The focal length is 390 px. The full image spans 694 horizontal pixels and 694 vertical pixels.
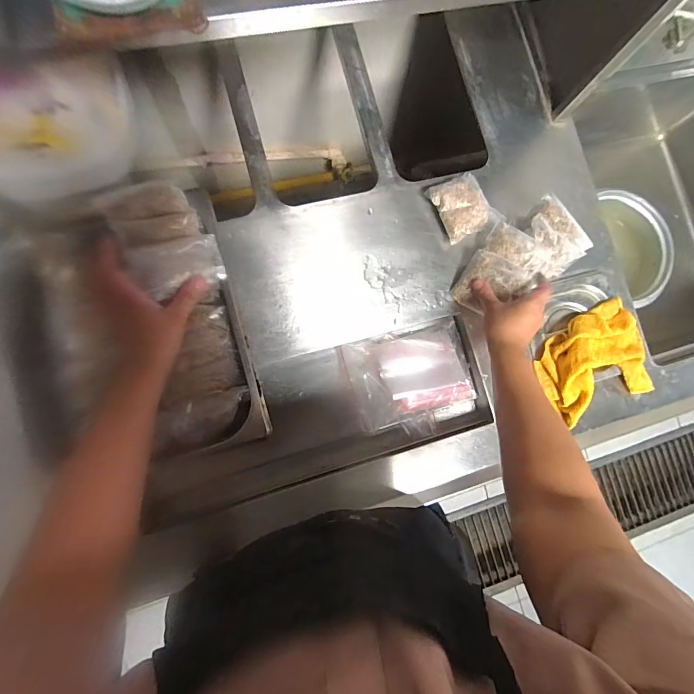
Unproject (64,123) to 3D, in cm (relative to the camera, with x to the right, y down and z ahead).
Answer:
(-32.4, -25.7, 46.7)

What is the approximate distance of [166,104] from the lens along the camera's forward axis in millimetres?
807

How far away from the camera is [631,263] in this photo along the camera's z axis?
88.5 cm

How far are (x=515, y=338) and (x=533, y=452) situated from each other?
159mm

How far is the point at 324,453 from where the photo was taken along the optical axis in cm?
58.8

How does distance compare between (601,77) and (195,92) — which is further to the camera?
(195,92)

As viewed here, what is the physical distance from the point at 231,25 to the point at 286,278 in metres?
0.28

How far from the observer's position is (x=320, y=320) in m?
0.57

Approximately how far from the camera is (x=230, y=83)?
0.58 m

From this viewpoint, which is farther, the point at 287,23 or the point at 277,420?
the point at 277,420

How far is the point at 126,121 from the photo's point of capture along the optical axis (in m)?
0.54

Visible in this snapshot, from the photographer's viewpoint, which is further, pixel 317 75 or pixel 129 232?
pixel 317 75

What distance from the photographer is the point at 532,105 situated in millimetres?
628

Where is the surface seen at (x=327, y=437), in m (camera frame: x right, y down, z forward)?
(-0.028, 0.133, 0.584)

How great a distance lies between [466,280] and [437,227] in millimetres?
96

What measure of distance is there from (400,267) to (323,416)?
9.84 inches

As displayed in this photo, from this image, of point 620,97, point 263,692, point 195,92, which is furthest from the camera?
point 620,97

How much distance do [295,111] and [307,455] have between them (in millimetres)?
780

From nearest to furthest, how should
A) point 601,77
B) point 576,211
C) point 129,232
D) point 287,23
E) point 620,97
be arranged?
point 287,23
point 129,232
point 601,77
point 576,211
point 620,97

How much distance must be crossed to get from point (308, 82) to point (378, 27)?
0.564ft

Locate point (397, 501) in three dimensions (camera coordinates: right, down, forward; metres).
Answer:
(0.070, 0.214, 0.542)

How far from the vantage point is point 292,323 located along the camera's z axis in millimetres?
556

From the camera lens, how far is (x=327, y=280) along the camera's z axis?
0.58m
